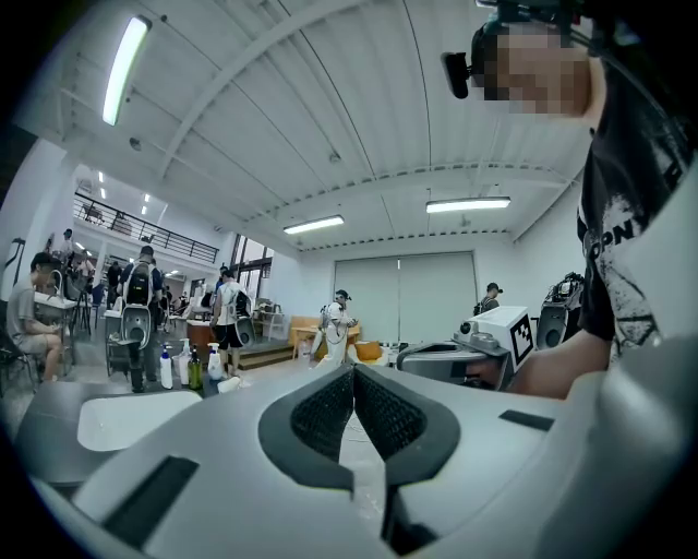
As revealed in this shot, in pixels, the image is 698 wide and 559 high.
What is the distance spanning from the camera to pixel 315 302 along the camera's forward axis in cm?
437.2

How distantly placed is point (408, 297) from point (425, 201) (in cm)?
207.0

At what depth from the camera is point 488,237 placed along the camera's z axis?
116.62 inches

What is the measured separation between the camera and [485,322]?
0.637ft

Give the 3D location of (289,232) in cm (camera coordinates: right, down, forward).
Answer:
(-112.8, -91.7, 282.3)

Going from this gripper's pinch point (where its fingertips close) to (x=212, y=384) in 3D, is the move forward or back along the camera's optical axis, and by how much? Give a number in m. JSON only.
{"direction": "forward", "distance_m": 0.413}

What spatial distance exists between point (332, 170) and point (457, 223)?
2471 mm

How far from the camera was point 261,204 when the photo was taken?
2.55m

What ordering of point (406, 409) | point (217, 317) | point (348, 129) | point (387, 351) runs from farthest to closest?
point (387, 351) > point (217, 317) > point (348, 129) > point (406, 409)

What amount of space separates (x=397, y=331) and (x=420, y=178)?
117.32 inches

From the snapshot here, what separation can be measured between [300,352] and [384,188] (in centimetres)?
341.1

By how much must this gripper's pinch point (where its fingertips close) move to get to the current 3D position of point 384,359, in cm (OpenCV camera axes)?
(62.3, 144.1, 287.0)

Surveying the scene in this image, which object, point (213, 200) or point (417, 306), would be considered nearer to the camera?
point (213, 200)

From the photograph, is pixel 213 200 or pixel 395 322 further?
pixel 395 322

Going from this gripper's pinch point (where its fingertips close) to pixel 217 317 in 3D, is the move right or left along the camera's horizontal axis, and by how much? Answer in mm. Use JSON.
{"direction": "left", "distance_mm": 1986}

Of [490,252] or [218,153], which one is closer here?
[218,153]

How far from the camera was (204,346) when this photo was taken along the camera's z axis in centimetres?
203.4

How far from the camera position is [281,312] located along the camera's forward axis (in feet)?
14.75

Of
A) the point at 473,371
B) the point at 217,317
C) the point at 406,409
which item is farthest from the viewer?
the point at 217,317

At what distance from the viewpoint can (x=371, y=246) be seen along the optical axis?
401.7cm

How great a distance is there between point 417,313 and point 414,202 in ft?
7.51

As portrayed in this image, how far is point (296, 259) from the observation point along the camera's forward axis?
187.50 inches

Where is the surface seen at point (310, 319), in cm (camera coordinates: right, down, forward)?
(-106.0, 94.9, 410.1)

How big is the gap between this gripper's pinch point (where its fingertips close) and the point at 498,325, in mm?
194

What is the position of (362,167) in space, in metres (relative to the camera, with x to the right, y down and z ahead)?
(0.136, -1.430, 1.807)

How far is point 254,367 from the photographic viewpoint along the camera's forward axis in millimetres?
2557

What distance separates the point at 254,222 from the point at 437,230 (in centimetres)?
379.0
